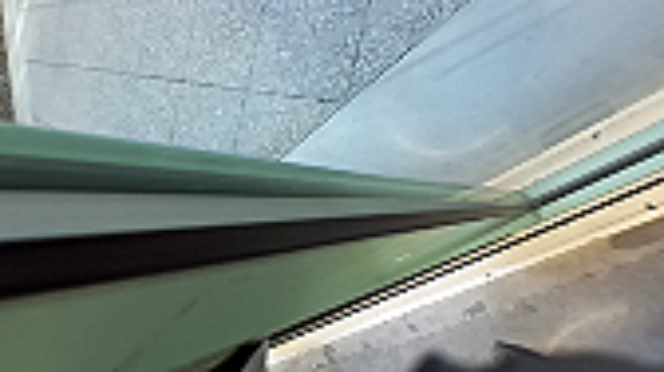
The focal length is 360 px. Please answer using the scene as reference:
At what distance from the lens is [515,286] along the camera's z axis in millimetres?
891

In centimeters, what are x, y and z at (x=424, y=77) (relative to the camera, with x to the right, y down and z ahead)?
(25.4, -29.3, 96.2)

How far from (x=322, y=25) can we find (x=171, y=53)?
663mm

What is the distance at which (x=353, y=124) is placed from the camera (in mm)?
1073

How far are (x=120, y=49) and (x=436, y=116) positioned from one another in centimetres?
137.6

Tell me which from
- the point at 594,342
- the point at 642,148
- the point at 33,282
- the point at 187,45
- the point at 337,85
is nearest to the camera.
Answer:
the point at 33,282

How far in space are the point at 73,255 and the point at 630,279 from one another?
0.978 m

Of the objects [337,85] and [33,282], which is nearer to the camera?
[33,282]

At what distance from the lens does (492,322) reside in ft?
3.023

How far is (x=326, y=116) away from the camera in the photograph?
1.104 meters

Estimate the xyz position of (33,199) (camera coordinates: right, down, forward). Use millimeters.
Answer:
(-111, 5, 133)

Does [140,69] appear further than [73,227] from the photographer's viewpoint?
Yes

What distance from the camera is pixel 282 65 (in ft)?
3.694

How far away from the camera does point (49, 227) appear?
12.3cm

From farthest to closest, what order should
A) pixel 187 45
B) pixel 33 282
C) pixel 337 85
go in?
pixel 187 45 → pixel 337 85 → pixel 33 282

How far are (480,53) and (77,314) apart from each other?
970 millimetres

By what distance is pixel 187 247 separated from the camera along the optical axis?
158 mm

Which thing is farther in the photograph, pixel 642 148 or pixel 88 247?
pixel 642 148

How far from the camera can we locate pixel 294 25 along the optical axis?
3.564ft

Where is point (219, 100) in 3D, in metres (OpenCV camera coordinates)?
(-0.401, -0.306, 1.288)

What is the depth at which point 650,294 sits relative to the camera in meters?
0.737

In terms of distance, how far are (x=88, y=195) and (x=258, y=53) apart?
1.105 m

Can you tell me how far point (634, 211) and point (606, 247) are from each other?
93mm
